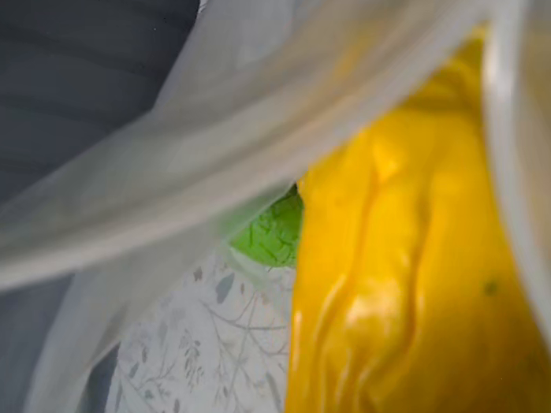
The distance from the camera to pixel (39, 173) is 23.2in.
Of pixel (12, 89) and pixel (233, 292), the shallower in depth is pixel (233, 292).
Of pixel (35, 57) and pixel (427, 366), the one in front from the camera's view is pixel (427, 366).
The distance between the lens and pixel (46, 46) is 22.2in.
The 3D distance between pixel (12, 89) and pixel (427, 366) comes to 22.2in.
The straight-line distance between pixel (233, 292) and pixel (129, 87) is 10.8in.
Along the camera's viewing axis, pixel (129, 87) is 23.9in out.
